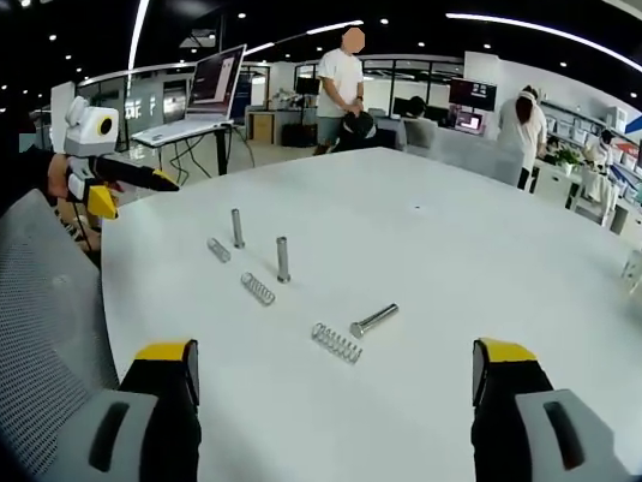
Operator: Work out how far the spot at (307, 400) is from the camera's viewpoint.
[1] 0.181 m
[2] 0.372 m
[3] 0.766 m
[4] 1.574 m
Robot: [1] 0.181 m
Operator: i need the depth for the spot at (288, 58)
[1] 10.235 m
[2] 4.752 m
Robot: [2] 4.752 m
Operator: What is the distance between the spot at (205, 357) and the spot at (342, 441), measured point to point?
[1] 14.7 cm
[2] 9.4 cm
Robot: [1] 14.7 cm
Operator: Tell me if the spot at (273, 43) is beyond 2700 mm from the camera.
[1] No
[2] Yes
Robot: [2] Yes
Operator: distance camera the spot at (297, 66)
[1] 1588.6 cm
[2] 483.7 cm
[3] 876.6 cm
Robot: [2] 483.7 cm
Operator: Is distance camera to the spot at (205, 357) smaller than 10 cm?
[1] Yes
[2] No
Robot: [2] No
